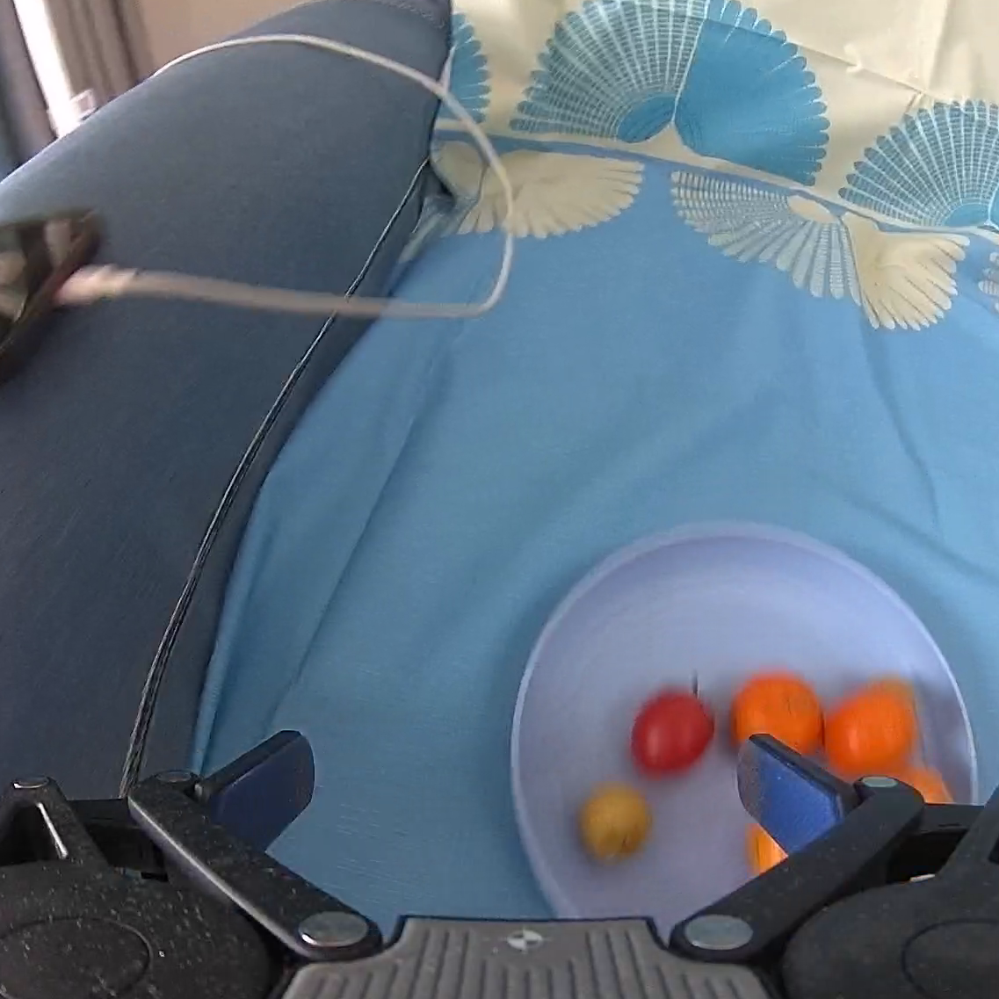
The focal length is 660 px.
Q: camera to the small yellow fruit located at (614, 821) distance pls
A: 8.5 inches
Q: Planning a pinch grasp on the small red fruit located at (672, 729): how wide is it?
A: 1.3 inches
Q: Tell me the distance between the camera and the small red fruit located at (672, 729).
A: 8.9 inches
